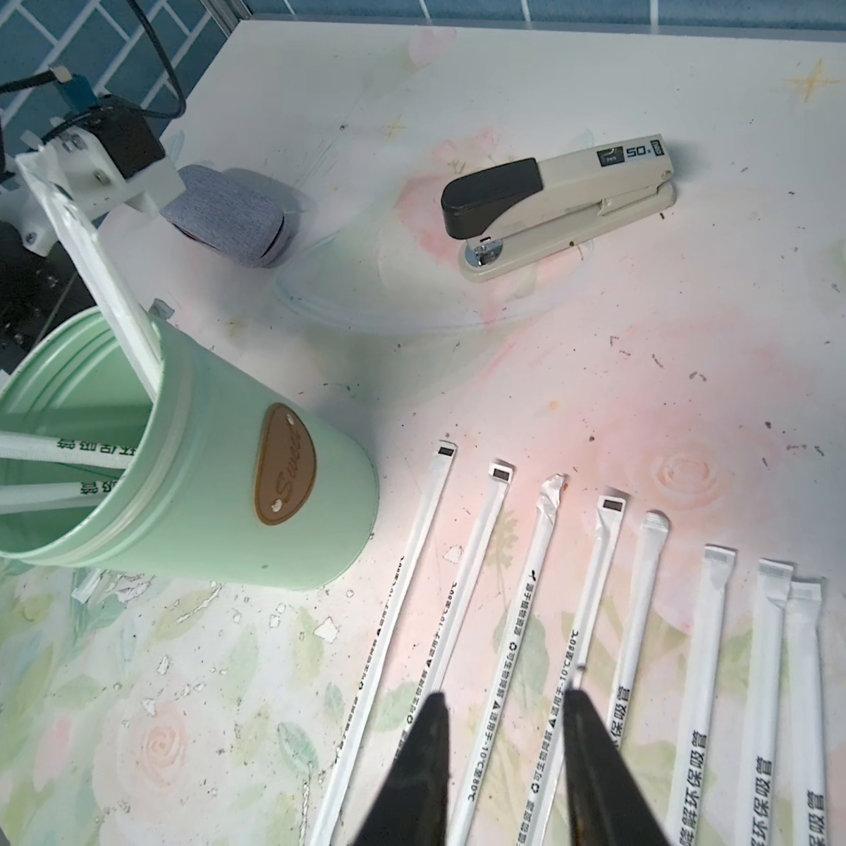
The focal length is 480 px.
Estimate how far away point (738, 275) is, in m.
0.294
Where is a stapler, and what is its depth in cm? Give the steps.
Pixel: (526, 206)
Edges: (451, 236), (668, 156)
Size in pixels = sqrt((668 - 451)^2 + (236 - 156)^2) = 231 px
Physical size ≈ 14.4 cm
Distance from the camera = focal length * physical size / size in pixels = 480 * 14.4 / 231 = 29.9 cm
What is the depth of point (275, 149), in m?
0.485
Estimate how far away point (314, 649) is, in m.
0.300
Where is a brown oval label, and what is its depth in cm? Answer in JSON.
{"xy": [286, 465], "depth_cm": 23.9}
